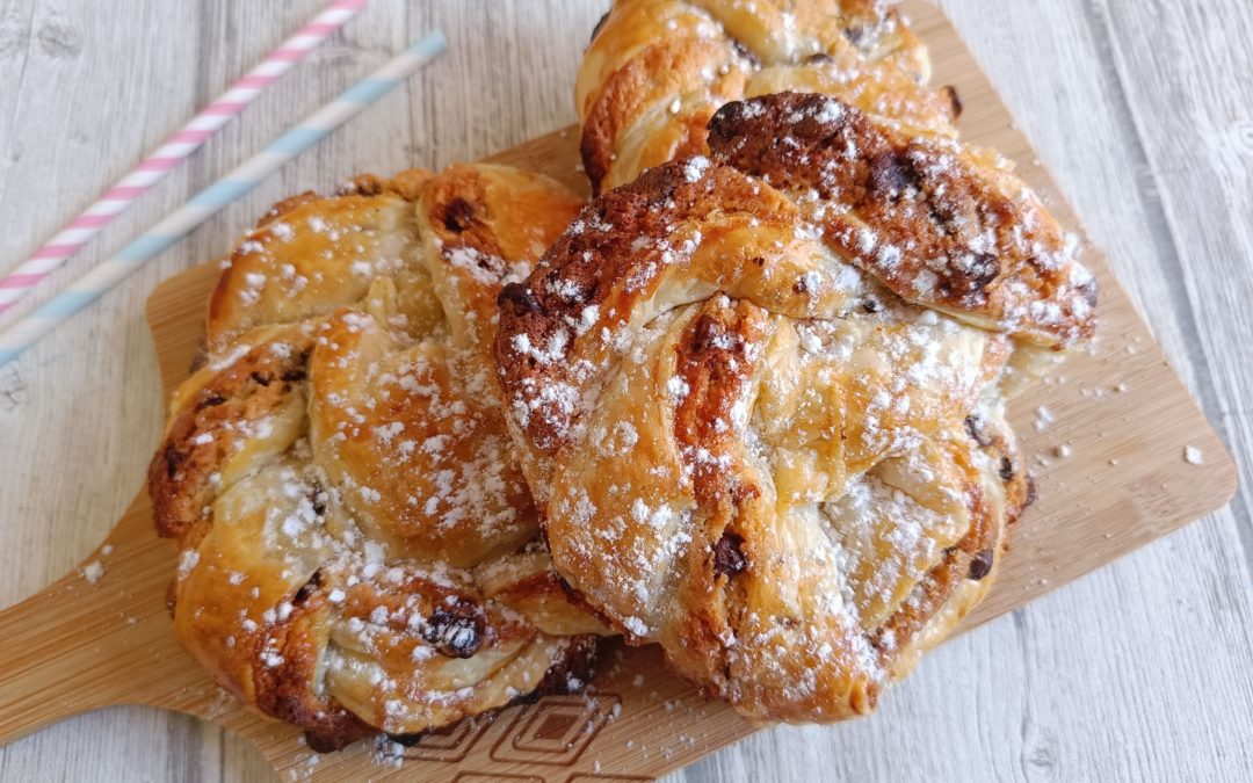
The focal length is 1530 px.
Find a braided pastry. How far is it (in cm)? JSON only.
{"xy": [787, 394], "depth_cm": 28.3}
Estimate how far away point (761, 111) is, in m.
0.30
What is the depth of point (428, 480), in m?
0.30
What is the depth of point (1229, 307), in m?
0.39
